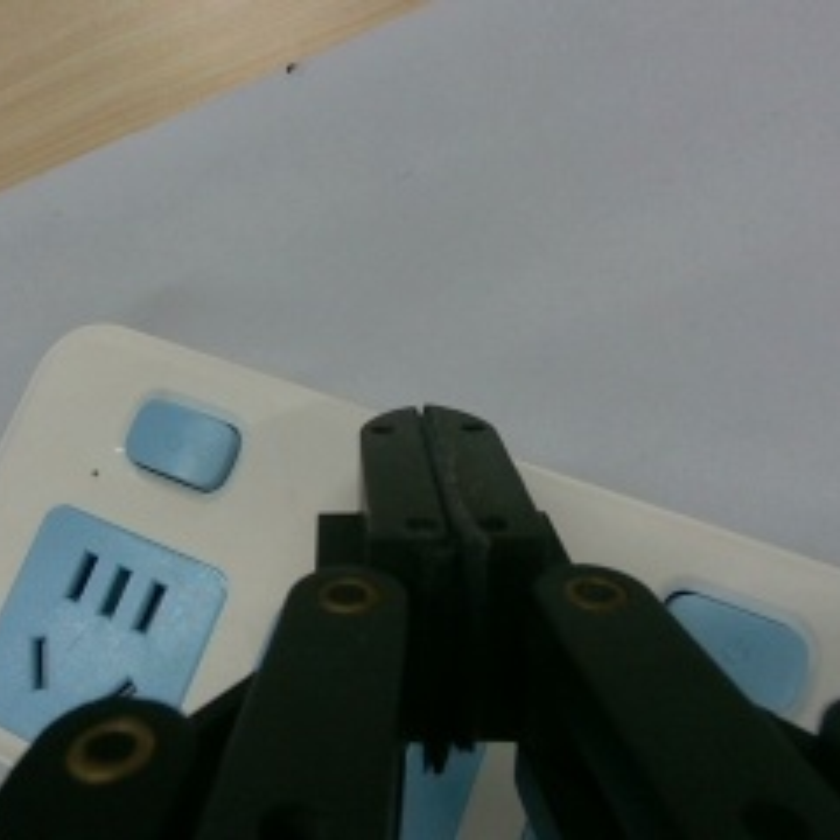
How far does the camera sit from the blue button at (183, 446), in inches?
4.7
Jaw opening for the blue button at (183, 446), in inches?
0.4
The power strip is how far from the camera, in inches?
4.6
